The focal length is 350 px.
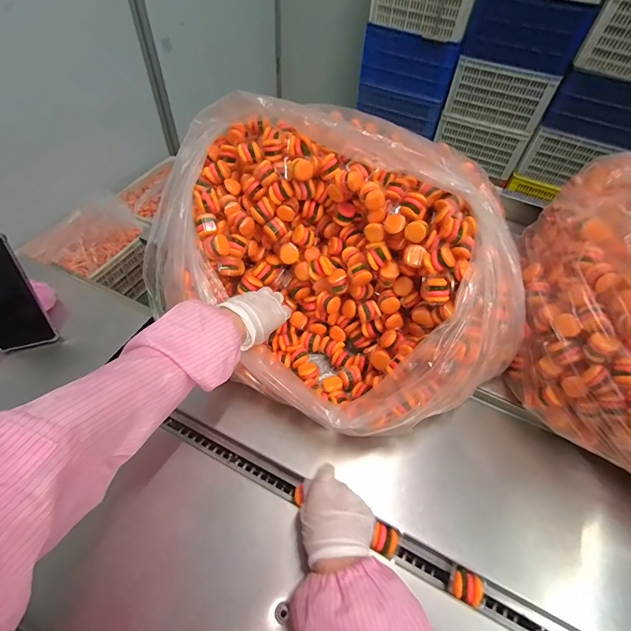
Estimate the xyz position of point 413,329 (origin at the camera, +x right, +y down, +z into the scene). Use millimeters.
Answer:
(143, 21, 515)

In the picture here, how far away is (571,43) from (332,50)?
1.300 m

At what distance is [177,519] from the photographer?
1.453 feet

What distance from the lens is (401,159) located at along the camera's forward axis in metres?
0.501

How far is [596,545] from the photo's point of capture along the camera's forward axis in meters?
0.679

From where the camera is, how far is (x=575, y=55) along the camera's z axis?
58.84 inches

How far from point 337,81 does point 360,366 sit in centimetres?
241.5

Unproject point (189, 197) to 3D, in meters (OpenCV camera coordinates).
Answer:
(-0.187, -0.175, 0.528)

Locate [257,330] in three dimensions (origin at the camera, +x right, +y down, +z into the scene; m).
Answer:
(-0.077, 0.020, 0.473)

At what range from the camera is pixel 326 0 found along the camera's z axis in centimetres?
196.4

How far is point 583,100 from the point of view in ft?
5.220

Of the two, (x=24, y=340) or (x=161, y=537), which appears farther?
(x=24, y=340)

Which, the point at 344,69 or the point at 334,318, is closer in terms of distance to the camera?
the point at 334,318

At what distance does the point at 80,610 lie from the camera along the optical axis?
0.374 metres

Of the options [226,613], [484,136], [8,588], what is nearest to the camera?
[8,588]

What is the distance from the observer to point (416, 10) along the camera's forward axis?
1.621m

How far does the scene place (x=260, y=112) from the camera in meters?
0.569

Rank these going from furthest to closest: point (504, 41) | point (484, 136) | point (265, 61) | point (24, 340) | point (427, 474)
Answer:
1. point (265, 61)
2. point (484, 136)
3. point (504, 41)
4. point (427, 474)
5. point (24, 340)

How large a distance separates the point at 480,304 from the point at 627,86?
179.8 centimetres

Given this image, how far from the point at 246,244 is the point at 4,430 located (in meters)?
0.354

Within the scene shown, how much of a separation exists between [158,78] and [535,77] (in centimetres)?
171.3

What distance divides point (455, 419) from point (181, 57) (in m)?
1.954

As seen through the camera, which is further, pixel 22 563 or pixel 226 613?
pixel 226 613
